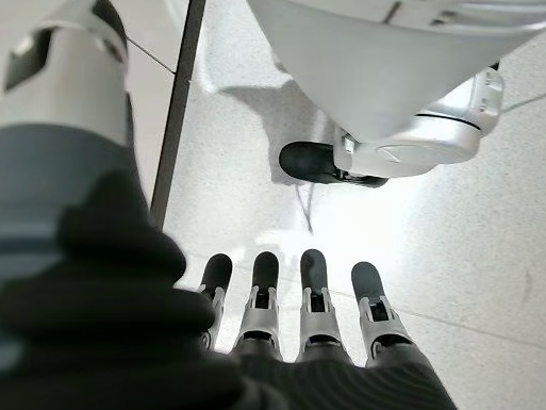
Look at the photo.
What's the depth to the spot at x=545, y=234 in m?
Around 0.581 m
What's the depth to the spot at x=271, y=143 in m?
Around 0.544 m
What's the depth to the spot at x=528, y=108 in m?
Around 0.588 m
